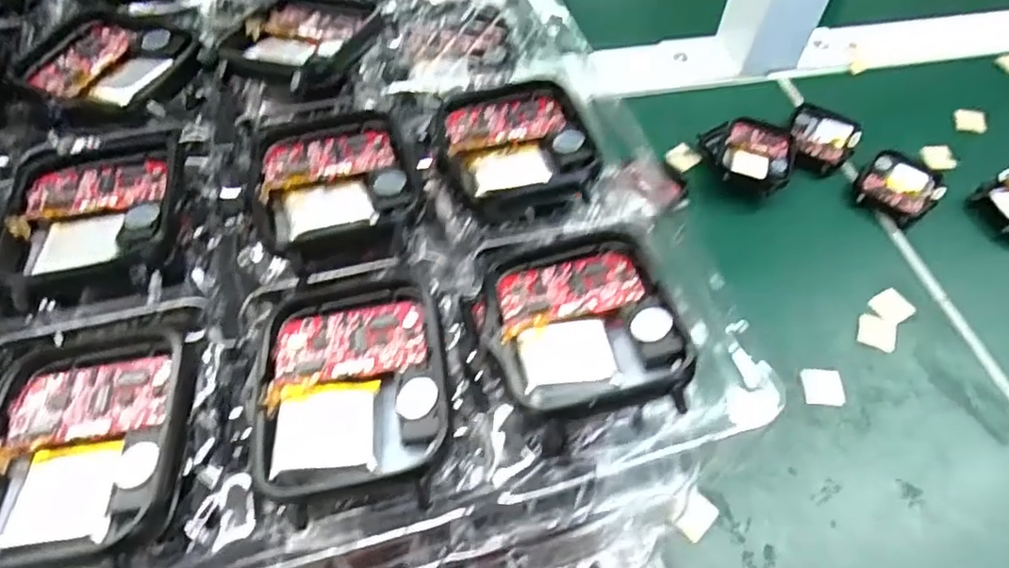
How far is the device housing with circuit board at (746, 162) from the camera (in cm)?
34.3
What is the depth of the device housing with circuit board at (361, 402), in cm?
12.5
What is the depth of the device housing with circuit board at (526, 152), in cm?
16.3
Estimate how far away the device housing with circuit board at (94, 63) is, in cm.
17.9
